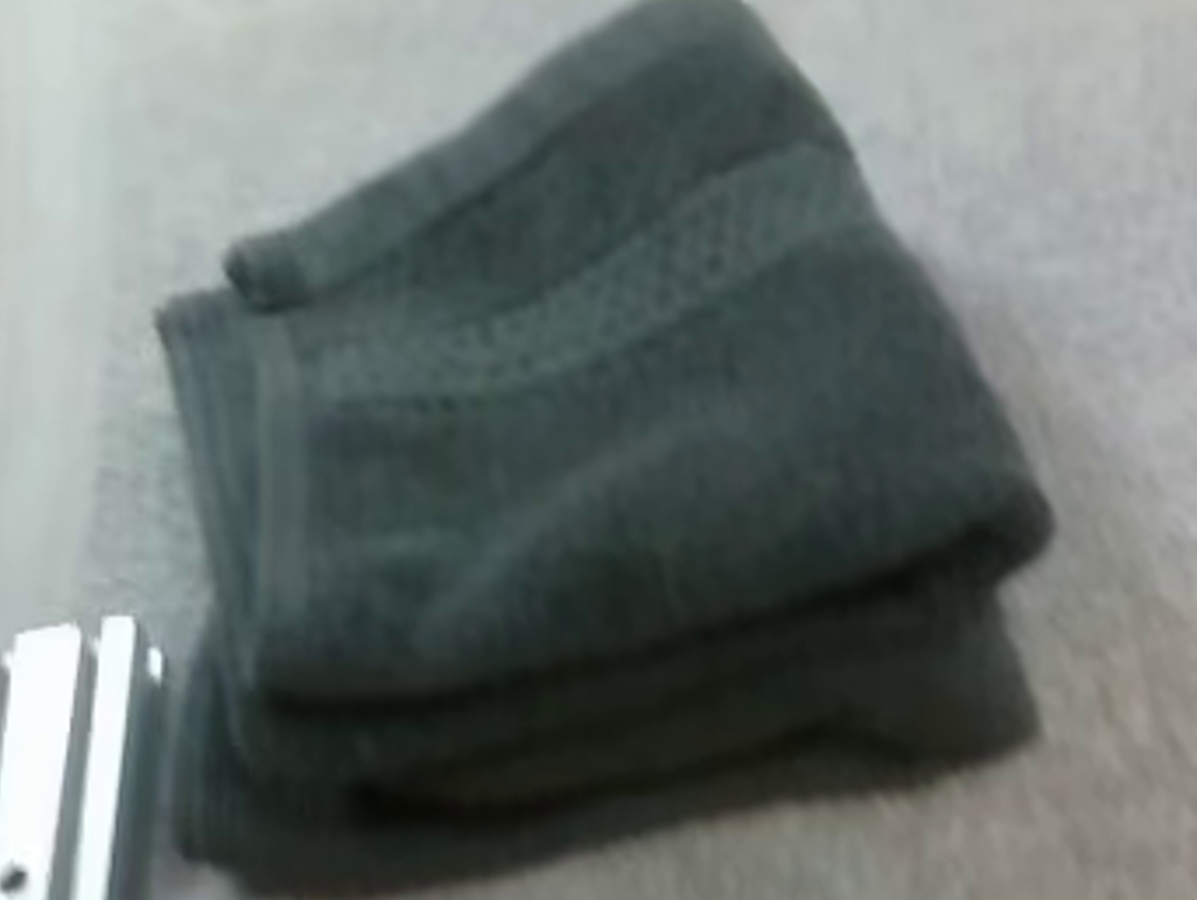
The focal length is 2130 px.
<question>I'd like to know the width of the towel near 607,460. Give it in metres.</question>
<answer>0.154 m</answer>
